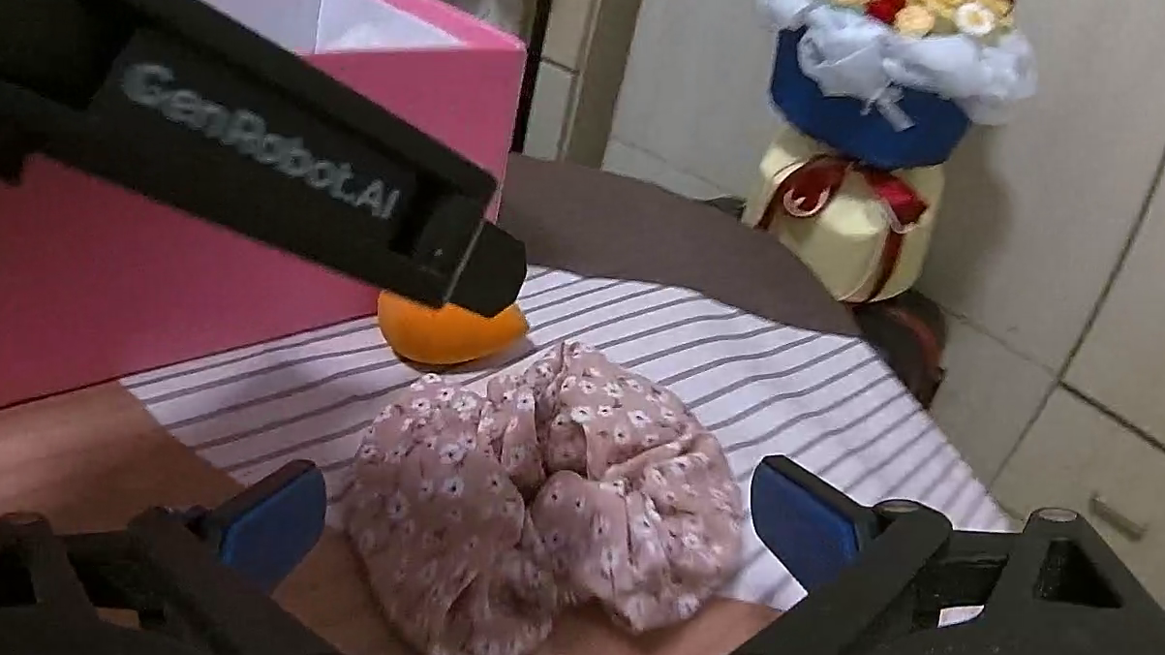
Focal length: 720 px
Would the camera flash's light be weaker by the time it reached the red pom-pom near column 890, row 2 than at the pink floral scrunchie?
Yes
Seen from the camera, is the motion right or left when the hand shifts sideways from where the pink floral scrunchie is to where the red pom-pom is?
Right
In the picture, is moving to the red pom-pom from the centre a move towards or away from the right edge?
Towards
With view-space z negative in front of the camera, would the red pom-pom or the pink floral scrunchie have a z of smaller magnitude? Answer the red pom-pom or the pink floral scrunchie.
The pink floral scrunchie
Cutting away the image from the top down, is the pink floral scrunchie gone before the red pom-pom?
No
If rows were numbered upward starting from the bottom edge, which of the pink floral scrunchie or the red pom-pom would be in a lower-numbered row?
The pink floral scrunchie
